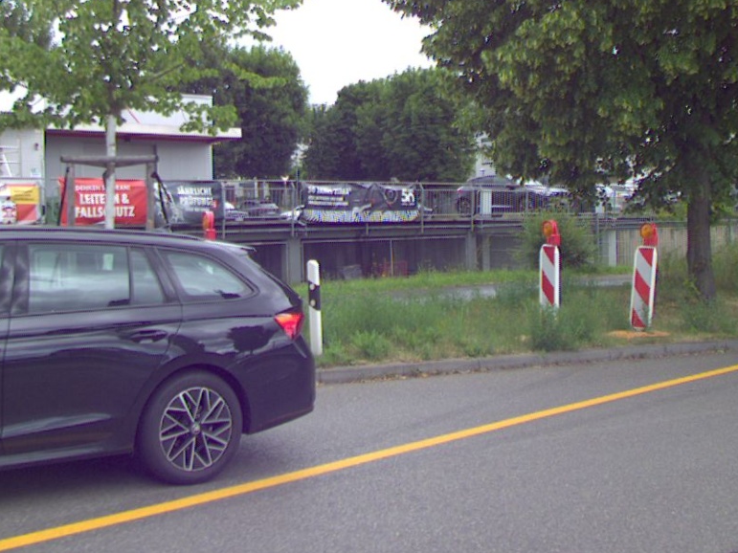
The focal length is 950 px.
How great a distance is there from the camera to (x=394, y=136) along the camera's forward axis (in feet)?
220

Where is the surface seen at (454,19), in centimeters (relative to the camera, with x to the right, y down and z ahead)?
(128, -378, 1446)

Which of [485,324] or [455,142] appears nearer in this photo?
[485,324]

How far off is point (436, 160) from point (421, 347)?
55470 millimetres

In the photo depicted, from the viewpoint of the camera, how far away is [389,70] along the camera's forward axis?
71346mm

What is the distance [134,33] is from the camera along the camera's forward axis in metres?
8.81

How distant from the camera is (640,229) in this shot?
32.8 m

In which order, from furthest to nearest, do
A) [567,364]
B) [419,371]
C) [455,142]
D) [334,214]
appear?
[455,142] → [334,214] → [567,364] → [419,371]

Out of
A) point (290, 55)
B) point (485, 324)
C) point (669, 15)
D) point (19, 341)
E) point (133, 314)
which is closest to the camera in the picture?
point (19, 341)

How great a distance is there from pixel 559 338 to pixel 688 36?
458 cm

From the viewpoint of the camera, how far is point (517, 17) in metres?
14.6

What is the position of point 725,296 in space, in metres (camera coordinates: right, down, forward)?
(5.68, 0.27, 15.96)

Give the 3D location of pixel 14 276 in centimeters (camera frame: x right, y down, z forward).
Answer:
(-203, 0, 528)

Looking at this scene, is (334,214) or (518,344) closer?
(518,344)

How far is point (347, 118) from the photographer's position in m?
75.7

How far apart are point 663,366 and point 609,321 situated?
8.79 ft

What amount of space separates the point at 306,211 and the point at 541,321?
41.0 ft

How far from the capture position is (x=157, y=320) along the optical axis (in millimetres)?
5363

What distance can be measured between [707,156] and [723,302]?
7.19 feet

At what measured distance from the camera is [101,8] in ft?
30.0

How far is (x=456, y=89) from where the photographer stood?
15.4m

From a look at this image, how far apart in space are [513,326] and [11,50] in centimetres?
675
